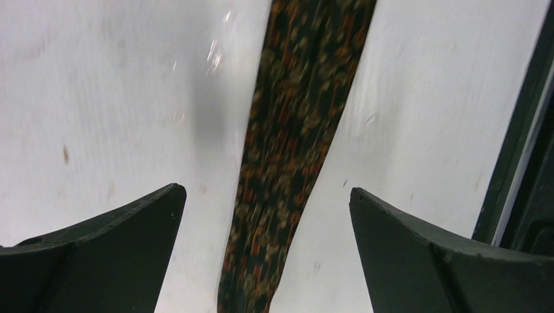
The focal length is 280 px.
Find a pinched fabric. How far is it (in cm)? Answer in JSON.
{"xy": [316, 34], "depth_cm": 19.0}
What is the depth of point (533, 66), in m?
0.20
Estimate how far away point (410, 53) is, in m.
0.20
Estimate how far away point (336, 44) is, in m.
0.19
